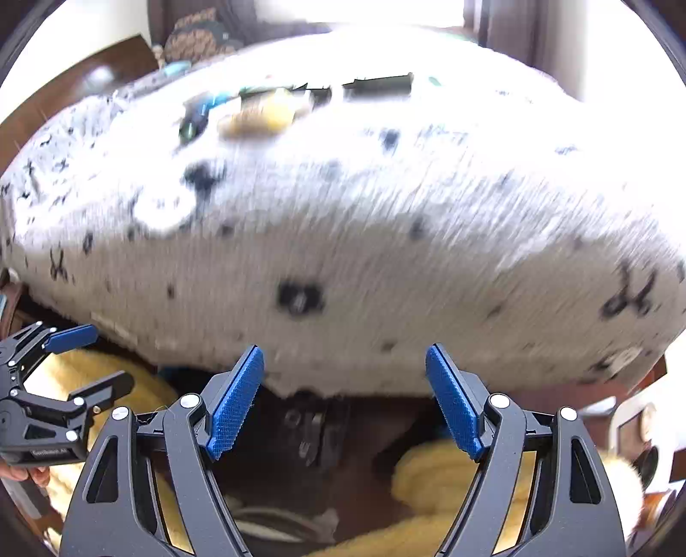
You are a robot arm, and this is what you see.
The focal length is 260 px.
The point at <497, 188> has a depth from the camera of 131 millimetres.
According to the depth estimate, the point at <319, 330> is 159 millimetres from the camera.
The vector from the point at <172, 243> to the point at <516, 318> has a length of 221 millimetres.
